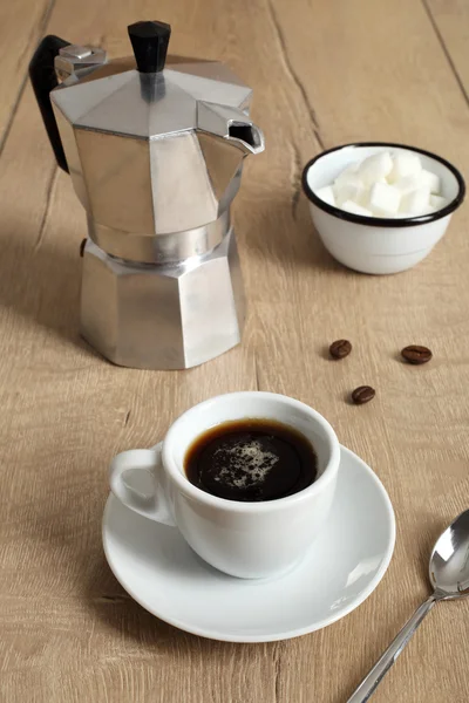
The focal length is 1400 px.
- How broad is the white saucer?
- ~4.4 inches
- Let's figure out how wide the espresso cup at (224, 518) is.
- ~2.9 inches
- For the white ceramic bowl at (376, 231), is its width over 4 inches? (yes/no)
- no
